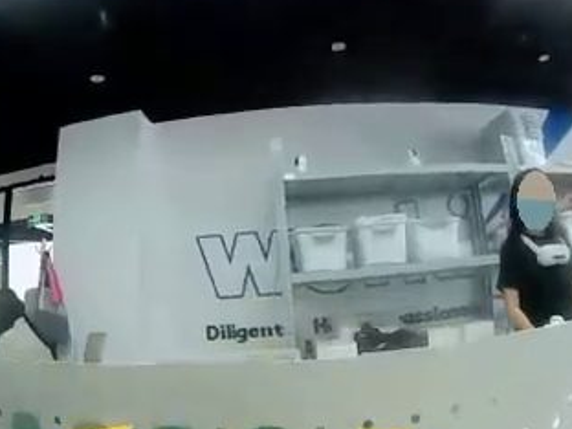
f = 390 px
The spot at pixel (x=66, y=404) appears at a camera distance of 18 centimeters.
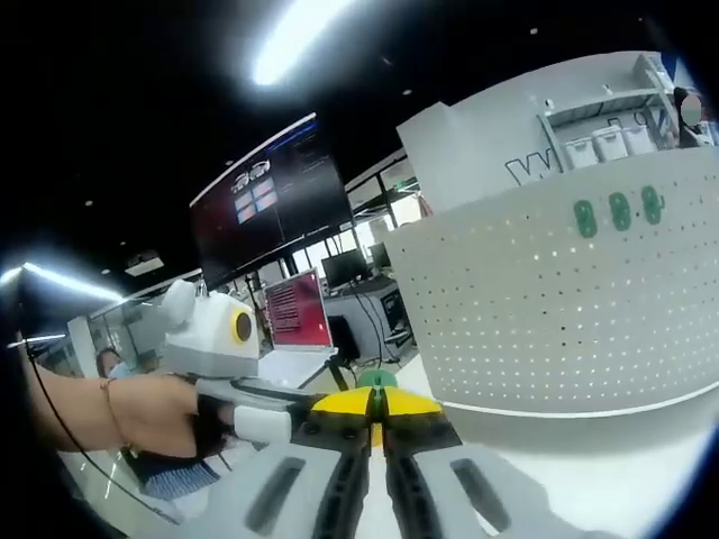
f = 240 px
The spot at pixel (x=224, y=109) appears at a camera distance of 139 centimeters.
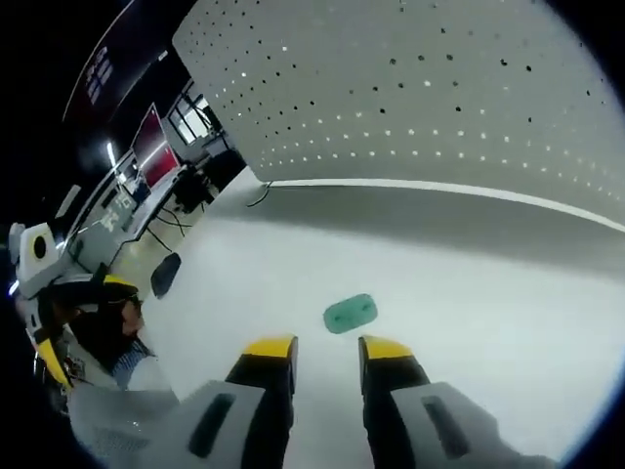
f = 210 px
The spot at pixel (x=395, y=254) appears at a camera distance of 19 centimeters.
